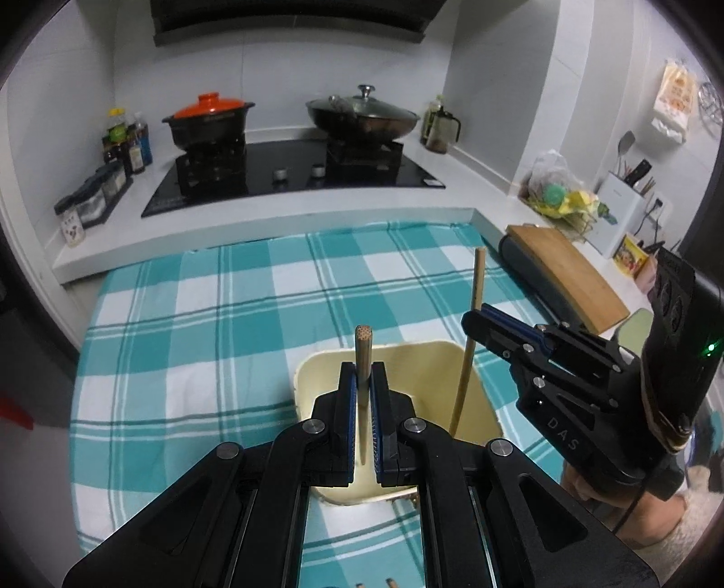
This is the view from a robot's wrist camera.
is the spot at [253, 432] further away than 24 inches from cam
Yes or no? No
is the spot at [200, 322] further away than 7 inches from cam
Yes or no? Yes
is the spot at [494, 107] further away than 60 inches from cam
Yes or no? No
